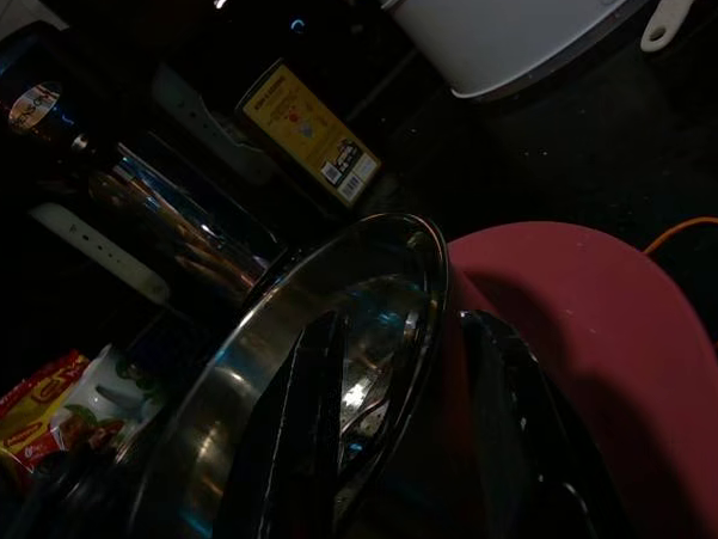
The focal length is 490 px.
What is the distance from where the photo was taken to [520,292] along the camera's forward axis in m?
0.191

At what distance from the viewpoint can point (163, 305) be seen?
401 mm

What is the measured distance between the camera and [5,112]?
273mm

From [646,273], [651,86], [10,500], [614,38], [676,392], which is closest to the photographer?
[676,392]

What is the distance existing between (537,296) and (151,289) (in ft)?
1.038

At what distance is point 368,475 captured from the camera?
0.285ft

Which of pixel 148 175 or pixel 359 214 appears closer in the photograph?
pixel 148 175

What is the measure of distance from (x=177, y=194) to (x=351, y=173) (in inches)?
7.70

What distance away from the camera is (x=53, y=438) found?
1.686 feet

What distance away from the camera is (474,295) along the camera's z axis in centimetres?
13.8

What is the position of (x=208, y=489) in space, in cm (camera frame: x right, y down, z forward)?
(-5.5, 8.0, 17.5)

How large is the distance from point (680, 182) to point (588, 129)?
3.90 inches

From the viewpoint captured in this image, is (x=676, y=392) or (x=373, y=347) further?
(x=373, y=347)

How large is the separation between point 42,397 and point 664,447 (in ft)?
1.949

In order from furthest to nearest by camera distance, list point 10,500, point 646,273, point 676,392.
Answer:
point 10,500 → point 646,273 → point 676,392

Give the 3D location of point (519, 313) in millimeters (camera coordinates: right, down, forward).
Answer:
(62, 17, 185)

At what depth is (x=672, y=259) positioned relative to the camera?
0.560 feet

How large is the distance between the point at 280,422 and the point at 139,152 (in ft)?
1.045

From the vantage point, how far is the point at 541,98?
0.362 metres

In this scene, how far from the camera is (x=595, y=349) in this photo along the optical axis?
0.152 meters

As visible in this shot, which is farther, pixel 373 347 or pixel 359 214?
pixel 359 214

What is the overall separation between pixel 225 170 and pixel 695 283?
12.94 inches

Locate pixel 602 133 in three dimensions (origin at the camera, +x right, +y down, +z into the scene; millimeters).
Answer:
(137, -76, 265)
